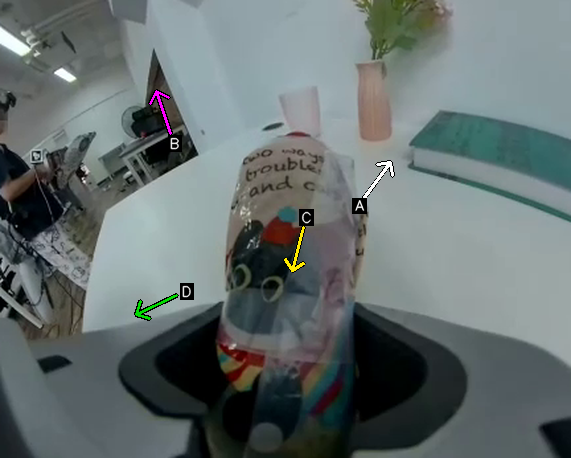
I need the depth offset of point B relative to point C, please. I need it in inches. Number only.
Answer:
87.4
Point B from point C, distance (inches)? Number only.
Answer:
142.7
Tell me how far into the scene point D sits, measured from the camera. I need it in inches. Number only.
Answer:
6.9
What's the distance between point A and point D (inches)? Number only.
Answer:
14.2
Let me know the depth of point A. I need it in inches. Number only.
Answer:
9.7
